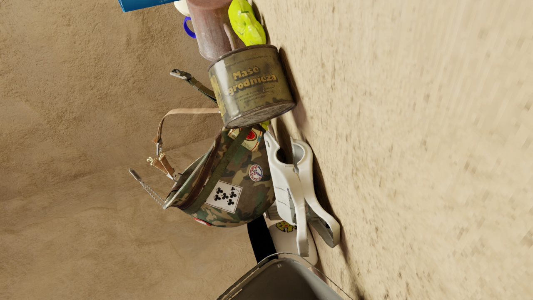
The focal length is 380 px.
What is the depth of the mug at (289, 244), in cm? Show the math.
Opposite edges: (266, 218), (316, 263)
Physical span ≈ 12.4 cm
Span in the image = √((316 - 266)² + (263 - 218)²) = 67 px
Distance = focal length × physical span / span in the image = 380 × 12.4 / 67 = 70.3 cm
